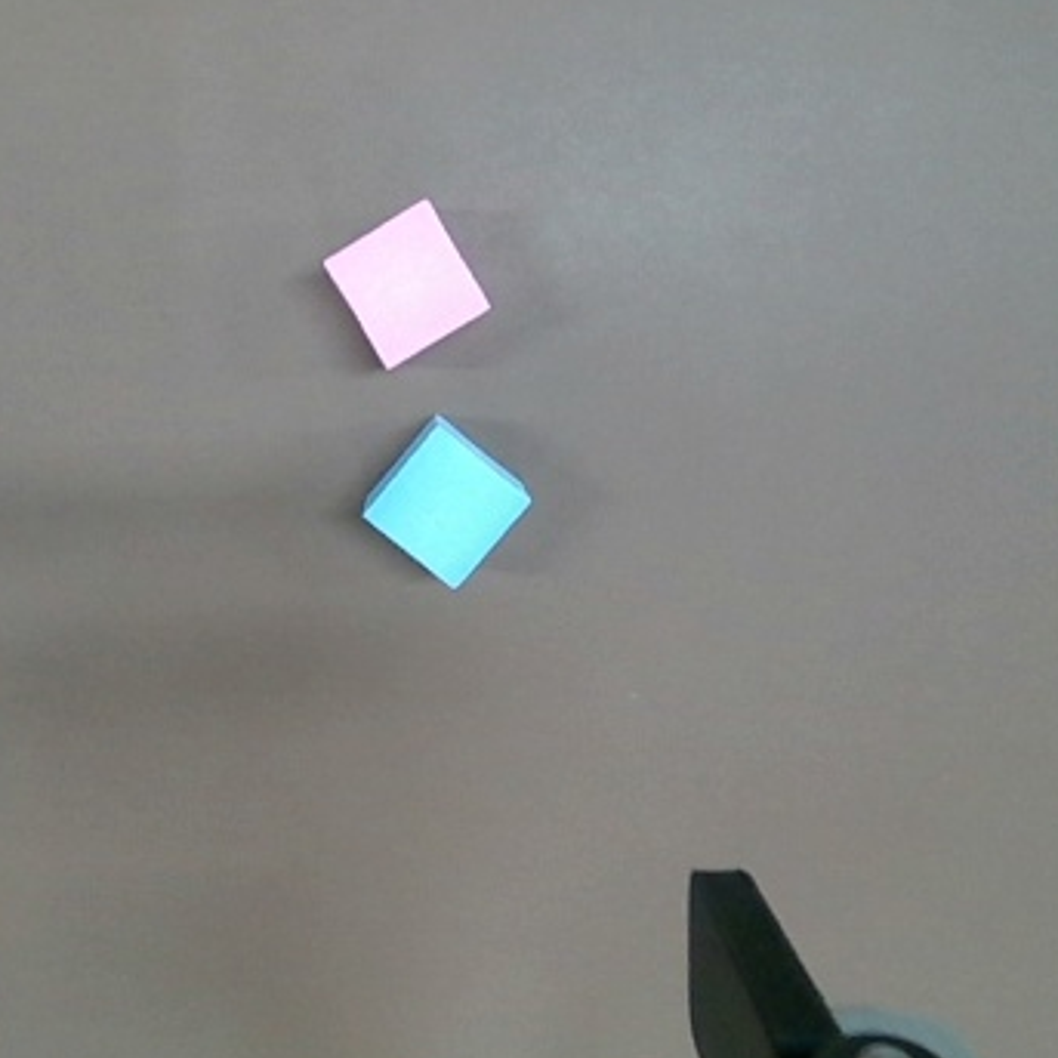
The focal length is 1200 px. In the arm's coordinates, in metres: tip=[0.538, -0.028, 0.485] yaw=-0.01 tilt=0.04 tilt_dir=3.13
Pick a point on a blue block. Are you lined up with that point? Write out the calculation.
Blue block: pixel (448, 501)
Spot straight below the gripper: (422, 481)
Gap right in the picture ≈ 0.013 m
Gap up in the picture ≈ -0.010 m
Picture right, in the arm's axes = (cos(yaw), sin(yaw)) = (cos(-0.01), sin(-0.01)) = (1.000, -0.010)
Picture up, in the arm's axes = (-sin(yaw), cos(yaw)) = (0.010, 1.000)
Move = gap right × picture right + gap up × picture up = 0.013 × (1.000, -0.010) + (-0.010) × (0.010, 1.000) = (0.013, -0.010) m
Target = tip + move = (0.538, -0.028) + (0.013, -0.010) = (0.551, -0.038) m
Distance to move = √(0.013² + (-0.010)²) = 0.016 m
Lined up (within 0.02 m)? 0.016 < 0.02, so yes
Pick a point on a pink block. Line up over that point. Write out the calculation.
Pink block: pixel (405, 285)
Spot straight below the gripper: (422, 481)
Gap right in the picture ≈ -0.008 m
Gap up in the picture ≈ 0.096 m
Picture right, in the arm's axes = (cos(yaw), sin(yaw)) = (cos(-0.01), sin(-0.01)) = (1.000, -0.010)
Picture up, in the arm's axes = (-sin(yaw), cos(yaw)) = (0.010, 1.000)
Move = gap right × picture right + gap up × picture up = -0.008 × (1.000, -0.010) + 0.096 × (0.010, 1.000) = (-0.007, 0.096) m
Target = tip + move = (0.538, -0.028) + (-0.007, 0.096) = (0.531, 0.068) m
Distance to move = √((-0.007)² + 0.096²) = 0.096 m
Lined up before moving (within 0.02 m)? 0.096 ≥ 0.02, so no
